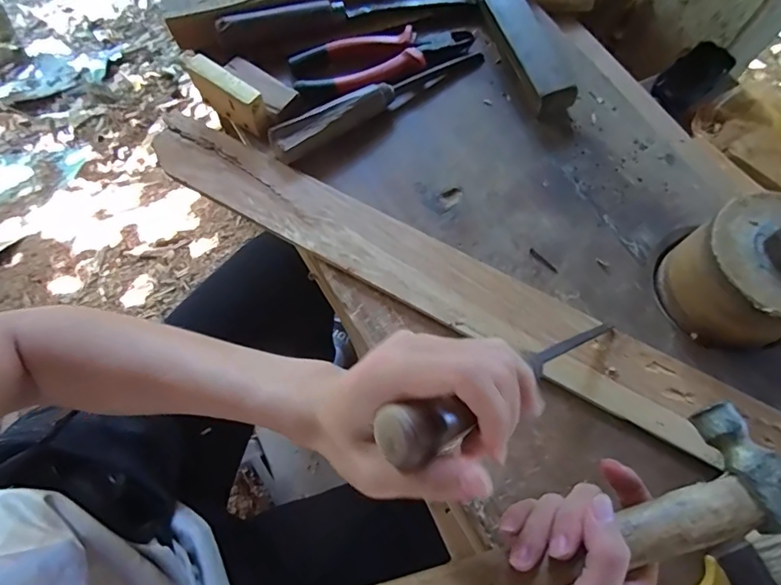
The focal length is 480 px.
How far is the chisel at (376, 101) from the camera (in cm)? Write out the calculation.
Edges: (275, 155), (481, 53)
Real span across the view ≈ 22.2 cm
Apparent span = sqrt((481 - 275)^2 + (155 - 53)^2) = 230 px
Depth = focal length * real span / apparent span = 480 * 22.2 / 230 = 46.3 cm
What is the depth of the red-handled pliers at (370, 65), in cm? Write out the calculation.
Edges: (294, 78), (473, 35)
Real span across the view ≈ 18.5 cm
Apparent span = sqrt((473 - 294)^2 + (78 - 35)^2) = 184 px
Depth = focal length * real span / apparent span = 480 * 18.5 / 184 = 48.3 cm
